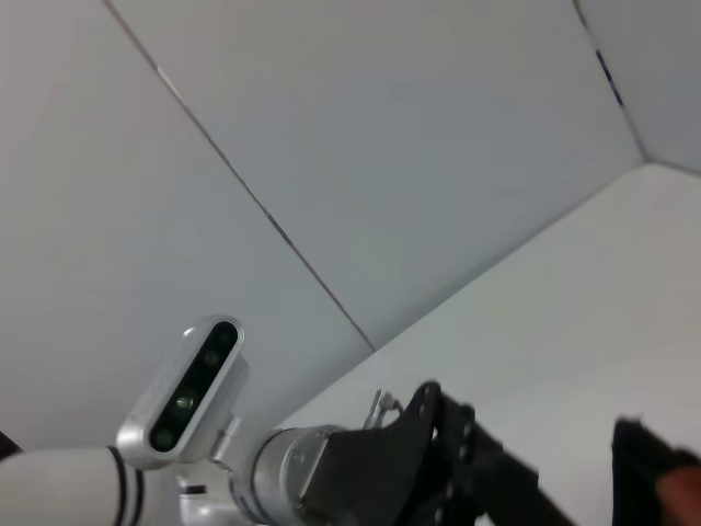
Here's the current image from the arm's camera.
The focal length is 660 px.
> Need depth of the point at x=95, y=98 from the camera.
I'd estimate 65.1 cm.
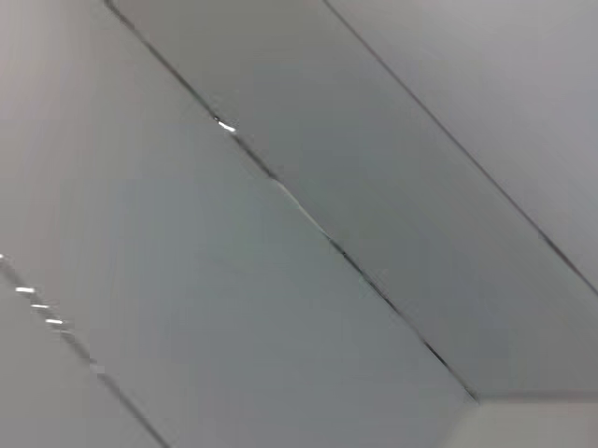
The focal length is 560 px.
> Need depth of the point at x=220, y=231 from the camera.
I'd estimate 88.3 cm.
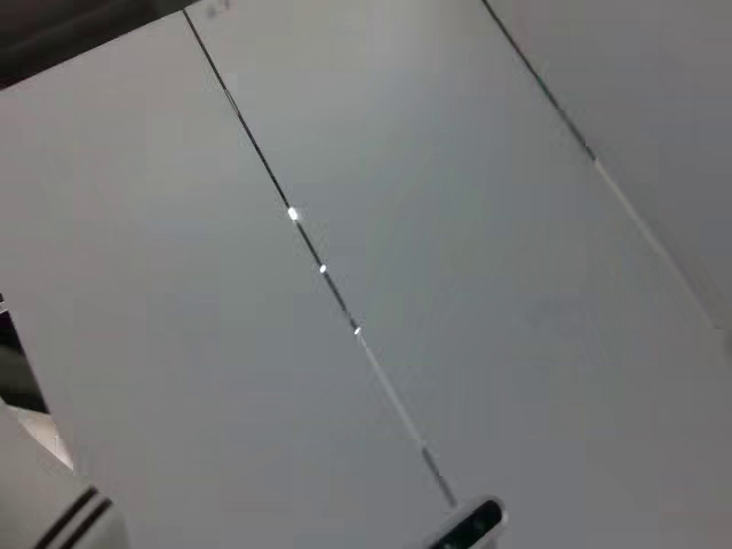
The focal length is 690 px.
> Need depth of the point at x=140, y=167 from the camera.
I'd estimate 96.3 cm.
